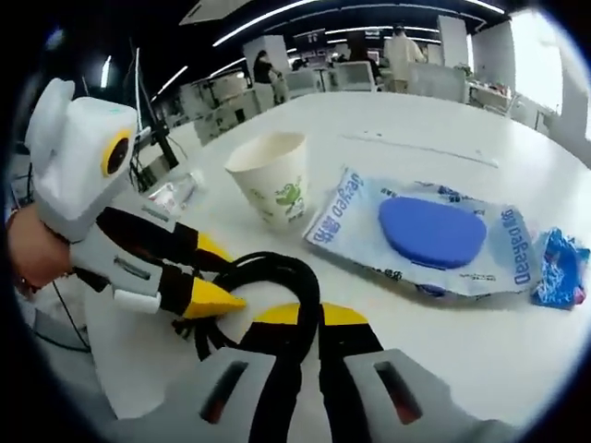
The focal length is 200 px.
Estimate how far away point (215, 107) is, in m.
3.96
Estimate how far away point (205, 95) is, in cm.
370.5
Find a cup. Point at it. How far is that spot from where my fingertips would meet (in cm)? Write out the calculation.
Where the fingertips would meet: pixel (322, 294), depth ≈ 12.8 cm
Cup: pixel (268, 166), depth ≈ 13.5 cm
Forward = object depth - fingertip depth = 13.5 - 12.8 = 0.7 cm
Right of the fingertips ≈ -3.8 cm
Down from the fingertips ≈ -9.0 cm
Total distance = sqrt(forward^2 + right^2 + down^2) = sqrt(0.7^2 + (-3.8)^2 + (-9.0)^2) = 9.8 cm
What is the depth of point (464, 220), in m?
0.14
